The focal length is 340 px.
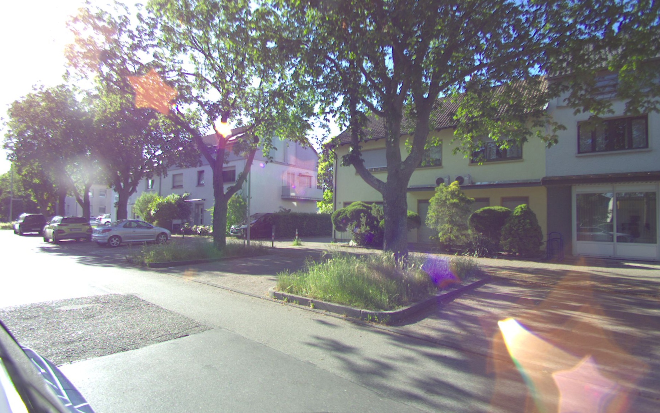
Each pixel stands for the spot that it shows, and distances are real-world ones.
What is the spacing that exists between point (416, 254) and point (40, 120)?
2518cm

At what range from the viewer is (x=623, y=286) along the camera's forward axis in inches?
317

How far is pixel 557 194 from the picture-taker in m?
14.3

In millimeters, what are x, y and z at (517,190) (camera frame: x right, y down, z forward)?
(8557, -655, 15272)

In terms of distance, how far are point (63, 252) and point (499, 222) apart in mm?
19184

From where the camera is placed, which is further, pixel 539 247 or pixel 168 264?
pixel 539 247

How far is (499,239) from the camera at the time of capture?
14055 millimetres

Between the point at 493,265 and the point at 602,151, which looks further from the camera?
the point at 602,151

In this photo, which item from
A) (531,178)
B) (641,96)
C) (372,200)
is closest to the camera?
(641,96)

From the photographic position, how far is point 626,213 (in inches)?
503

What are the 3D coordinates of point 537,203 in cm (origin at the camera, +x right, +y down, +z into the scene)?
(916, -7, 1478)

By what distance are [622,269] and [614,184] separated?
12.3ft

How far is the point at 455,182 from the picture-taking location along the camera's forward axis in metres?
16.5

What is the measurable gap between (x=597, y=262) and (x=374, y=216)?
28.9 ft

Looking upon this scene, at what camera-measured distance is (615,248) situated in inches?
505

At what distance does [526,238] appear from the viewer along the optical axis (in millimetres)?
12412

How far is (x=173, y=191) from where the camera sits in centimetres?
3380

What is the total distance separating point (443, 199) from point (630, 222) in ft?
21.6

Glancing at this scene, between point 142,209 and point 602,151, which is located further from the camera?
point 142,209

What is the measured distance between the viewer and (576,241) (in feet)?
44.5

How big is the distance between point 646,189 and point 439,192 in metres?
7.08

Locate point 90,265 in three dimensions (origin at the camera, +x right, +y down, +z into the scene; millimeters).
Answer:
(-7753, 1932, 11370)

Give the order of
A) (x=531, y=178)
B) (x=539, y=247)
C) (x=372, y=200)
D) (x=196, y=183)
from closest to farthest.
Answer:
(x=539, y=247), (x=531, y=178), (x=372, y=200), (x=196, y=183)
